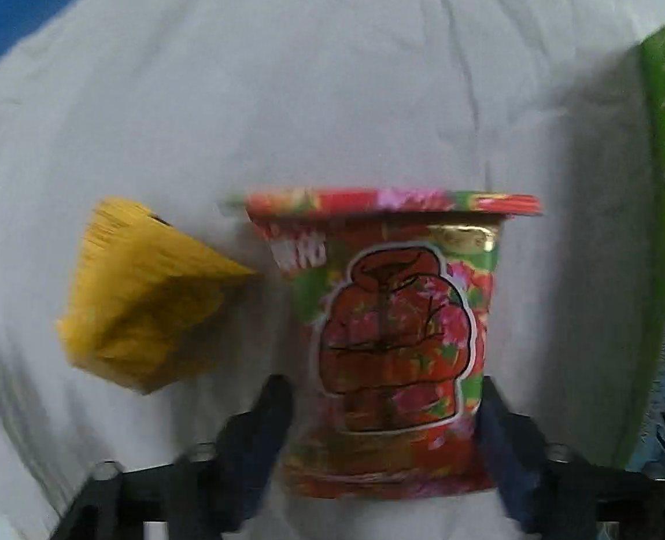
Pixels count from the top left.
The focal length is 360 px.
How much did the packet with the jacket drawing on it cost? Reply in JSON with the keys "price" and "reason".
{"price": null, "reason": "The photo doesn't show what the packet cost, so I can't tell."}

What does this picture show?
A black gripper is reaching toward a colorful flower-patterned packet lying on a wrinkled white surface, with a small yellow wrapped item to its left.

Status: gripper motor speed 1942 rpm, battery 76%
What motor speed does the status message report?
The reported gripper motor speed is 1942 rpm.

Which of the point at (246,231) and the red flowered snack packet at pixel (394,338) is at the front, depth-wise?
the red flowered snack packet at pixel (394,338)

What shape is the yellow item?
It is roughly a pyramid, with a pointed end.

